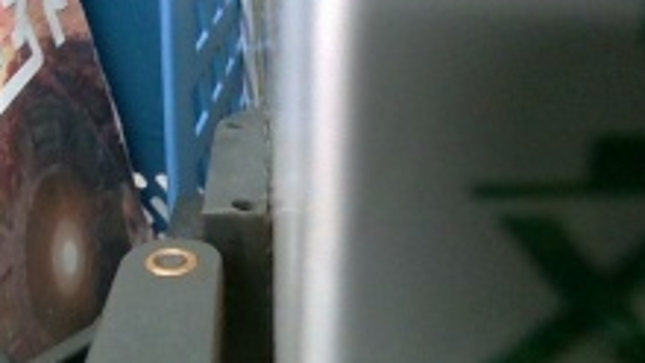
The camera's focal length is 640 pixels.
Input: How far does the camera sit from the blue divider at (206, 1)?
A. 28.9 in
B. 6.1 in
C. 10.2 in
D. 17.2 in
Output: B
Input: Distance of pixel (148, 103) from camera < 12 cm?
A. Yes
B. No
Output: B
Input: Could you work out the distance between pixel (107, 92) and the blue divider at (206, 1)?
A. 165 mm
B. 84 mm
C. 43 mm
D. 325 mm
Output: B
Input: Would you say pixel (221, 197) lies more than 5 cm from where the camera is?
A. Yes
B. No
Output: A
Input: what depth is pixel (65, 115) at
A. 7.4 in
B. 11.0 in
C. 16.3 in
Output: A
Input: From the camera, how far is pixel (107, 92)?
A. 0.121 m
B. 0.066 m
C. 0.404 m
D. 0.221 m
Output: D
